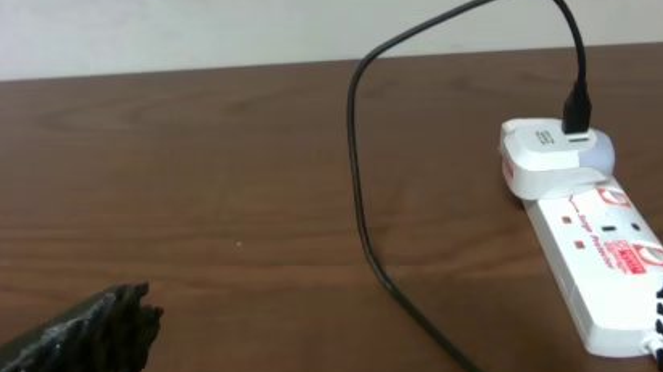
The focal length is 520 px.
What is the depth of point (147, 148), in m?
0.47
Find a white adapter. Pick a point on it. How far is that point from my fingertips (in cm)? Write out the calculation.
Where the fingertips would meet: pixel (393, 332), depth: about 9.5 cm
White adapter: pixel (612, 263), depth: about 28.2 cm
Forward = object depth - fingertip depth = 28.2 - 9.5 = 18.7 cm
Right of the fingertips: about 11.8 cm
Down from the fingertips: about 3.2 cm
Total distance = sqrt(forward^2 + right^2 + down^2) = sqrt(18.7^2 + 11.8^2 + 3.2^2) = 22.3 cm
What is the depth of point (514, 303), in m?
0.29
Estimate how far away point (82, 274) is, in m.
0.34
